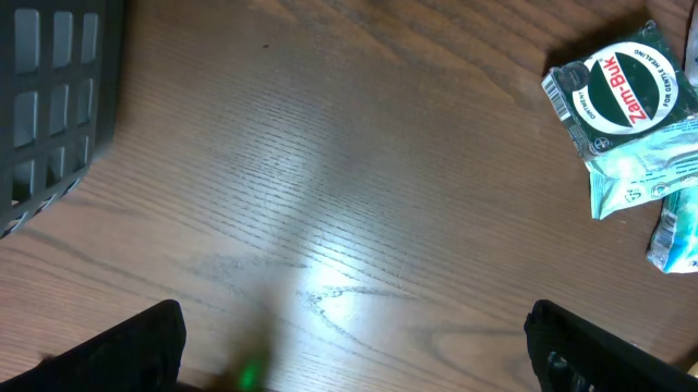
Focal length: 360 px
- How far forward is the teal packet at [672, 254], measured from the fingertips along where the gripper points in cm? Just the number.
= 14.8
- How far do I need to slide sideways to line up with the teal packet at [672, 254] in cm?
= right by 24.2
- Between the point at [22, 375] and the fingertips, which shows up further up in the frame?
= the fingertips
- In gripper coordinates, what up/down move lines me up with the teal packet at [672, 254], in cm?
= down by 8.3
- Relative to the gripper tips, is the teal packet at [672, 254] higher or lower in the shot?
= higher
